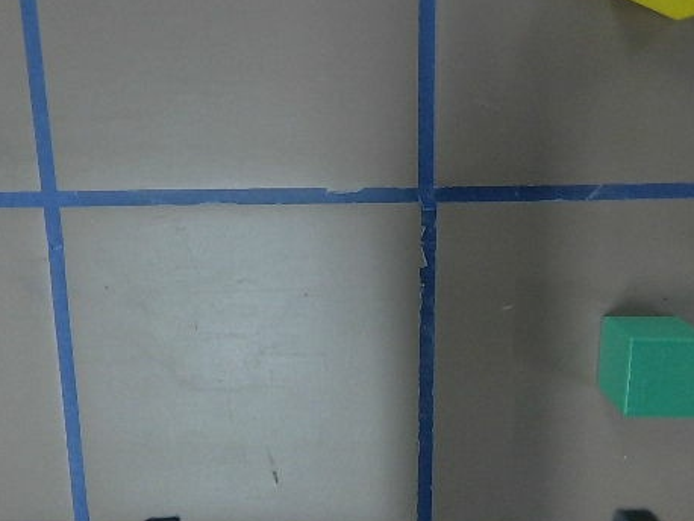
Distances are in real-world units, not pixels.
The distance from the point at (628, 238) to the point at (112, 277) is 331 mm.
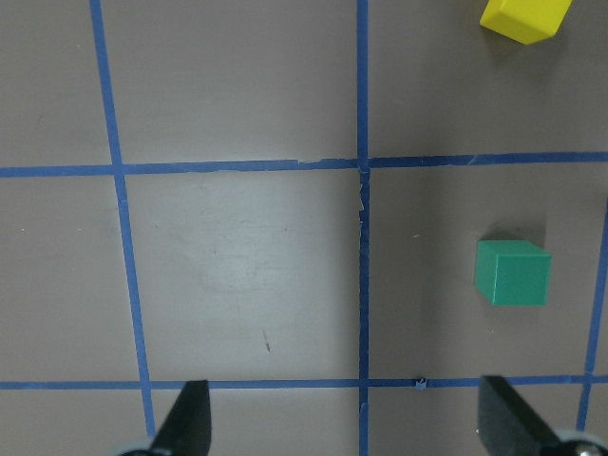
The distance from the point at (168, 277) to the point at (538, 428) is 401 mm.
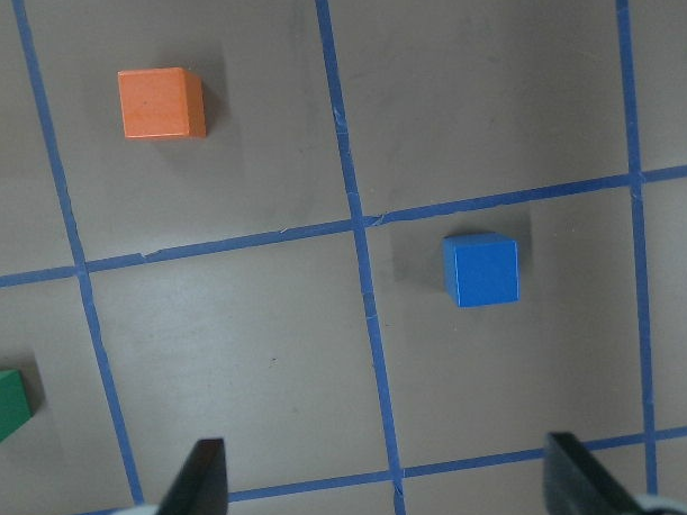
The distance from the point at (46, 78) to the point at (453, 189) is 351 mm.
